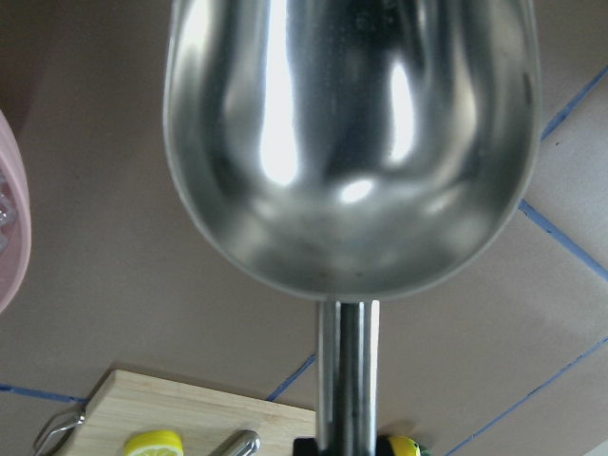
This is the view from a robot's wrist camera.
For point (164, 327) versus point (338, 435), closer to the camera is point (338, 435).
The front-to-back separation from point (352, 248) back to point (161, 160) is 173 mm.
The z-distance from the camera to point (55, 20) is 236 mm.
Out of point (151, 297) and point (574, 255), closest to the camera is point (151, 297).
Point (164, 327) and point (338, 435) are 318 mm apart.
